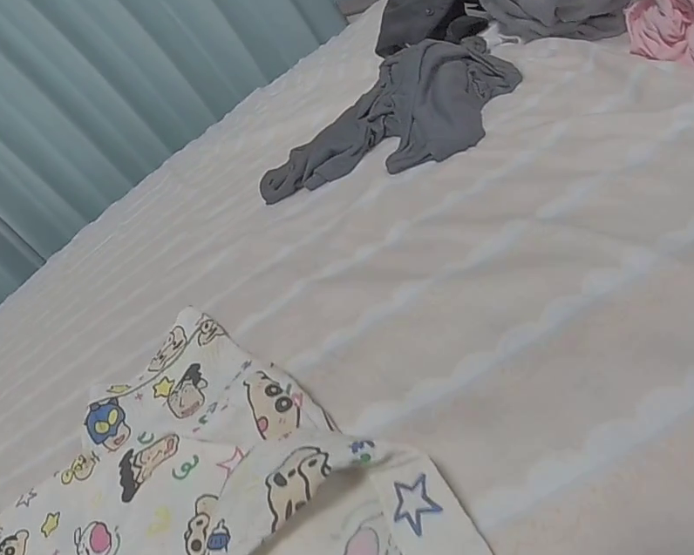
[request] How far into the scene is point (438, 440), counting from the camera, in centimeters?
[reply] 22.8 cm
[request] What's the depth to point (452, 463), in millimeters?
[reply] 214 mm
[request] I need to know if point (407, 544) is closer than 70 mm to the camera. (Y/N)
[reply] N
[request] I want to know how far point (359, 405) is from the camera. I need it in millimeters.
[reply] 263 mm
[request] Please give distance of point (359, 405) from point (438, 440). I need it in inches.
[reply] 2.1 in
